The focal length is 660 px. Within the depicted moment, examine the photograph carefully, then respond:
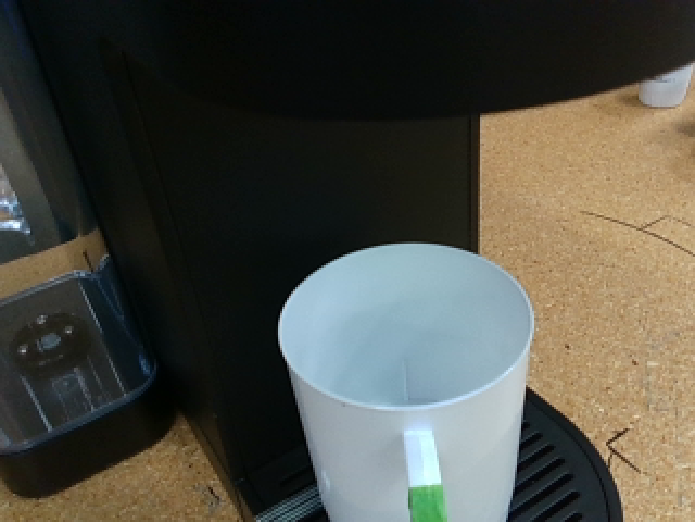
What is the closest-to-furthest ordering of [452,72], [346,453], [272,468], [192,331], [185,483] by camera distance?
1. [452,72]
2. [346,453]
3. [192,331]
4. [272,468]
5. [185,483]

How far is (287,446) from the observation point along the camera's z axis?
0.834 ft

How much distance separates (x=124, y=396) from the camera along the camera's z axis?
0.945 feet

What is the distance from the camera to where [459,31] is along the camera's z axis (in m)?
0.088

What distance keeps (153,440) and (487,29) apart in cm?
26.6

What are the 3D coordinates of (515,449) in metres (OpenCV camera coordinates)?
(0.047, 0.057, 0.202)

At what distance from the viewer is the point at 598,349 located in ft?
1.083

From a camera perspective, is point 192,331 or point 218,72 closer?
point 218,72

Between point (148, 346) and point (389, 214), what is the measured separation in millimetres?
134

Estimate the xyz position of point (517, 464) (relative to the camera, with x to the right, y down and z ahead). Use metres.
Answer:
(0.058, 0.074, 0.244)

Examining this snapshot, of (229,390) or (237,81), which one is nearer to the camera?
(237,81)

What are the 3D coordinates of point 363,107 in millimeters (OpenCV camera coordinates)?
(1, -22, 97)

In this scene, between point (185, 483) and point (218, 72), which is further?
point (185, 483)

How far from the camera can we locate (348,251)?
225 mm

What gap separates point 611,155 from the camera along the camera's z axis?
1.619 feet

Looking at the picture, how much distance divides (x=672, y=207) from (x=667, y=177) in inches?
1.64

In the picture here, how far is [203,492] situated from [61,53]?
18.1 cm

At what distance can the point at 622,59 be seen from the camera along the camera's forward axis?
95 millimetres

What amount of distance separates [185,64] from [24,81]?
0.455 ft

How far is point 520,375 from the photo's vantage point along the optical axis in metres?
0.180

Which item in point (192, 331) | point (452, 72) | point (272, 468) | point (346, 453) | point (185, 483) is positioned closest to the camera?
point (452, 72)

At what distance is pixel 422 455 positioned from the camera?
15.7 cm

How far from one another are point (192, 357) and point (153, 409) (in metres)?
0.091
